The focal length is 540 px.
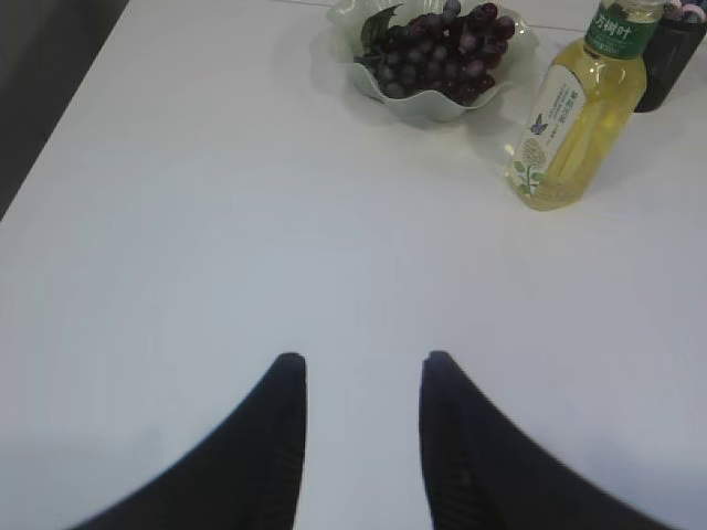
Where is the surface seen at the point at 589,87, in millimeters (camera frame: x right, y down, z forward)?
(168, -113, 390)

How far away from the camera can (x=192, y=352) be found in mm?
377

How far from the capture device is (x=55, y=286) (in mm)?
404

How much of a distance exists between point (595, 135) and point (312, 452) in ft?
1.018

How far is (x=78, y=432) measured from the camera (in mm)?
340

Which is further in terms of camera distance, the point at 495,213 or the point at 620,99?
the point at 495,213

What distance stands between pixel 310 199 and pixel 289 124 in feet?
0.337

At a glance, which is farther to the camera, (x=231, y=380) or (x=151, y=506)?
(x=231, y=380)

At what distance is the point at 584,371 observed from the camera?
0.383 m

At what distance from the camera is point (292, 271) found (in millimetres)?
424

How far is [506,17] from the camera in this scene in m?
0.537

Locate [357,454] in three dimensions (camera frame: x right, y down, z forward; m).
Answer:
(0.002, 0.129, 0.340)

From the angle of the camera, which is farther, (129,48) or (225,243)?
(129,48)

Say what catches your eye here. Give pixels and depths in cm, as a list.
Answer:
- wavy green plate [438,107]: 51.1 cm

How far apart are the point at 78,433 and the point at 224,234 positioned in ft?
0.574

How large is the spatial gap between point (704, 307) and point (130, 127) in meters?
0.515

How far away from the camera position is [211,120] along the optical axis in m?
0.529

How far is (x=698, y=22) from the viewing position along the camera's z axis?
20.23 inches
